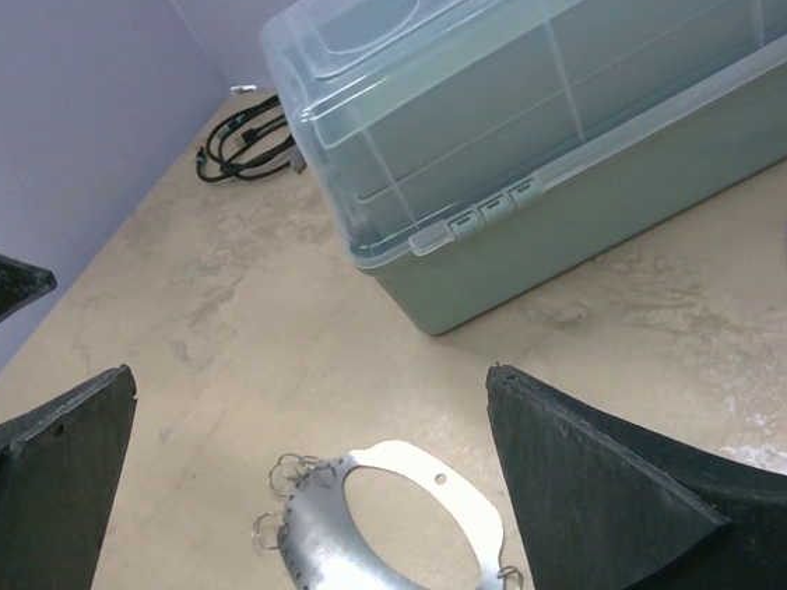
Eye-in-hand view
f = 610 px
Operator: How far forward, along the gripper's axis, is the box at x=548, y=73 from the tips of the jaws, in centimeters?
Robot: Close to 22.1 centimeters.
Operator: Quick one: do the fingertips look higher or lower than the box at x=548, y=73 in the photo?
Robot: The fingertips are lower in the photo.
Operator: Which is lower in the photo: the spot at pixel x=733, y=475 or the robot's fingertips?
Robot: The spot at pixel x=733, y=475 is lower in the photo.
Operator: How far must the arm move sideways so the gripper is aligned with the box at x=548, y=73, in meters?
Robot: It's 0.129 meters to the right.
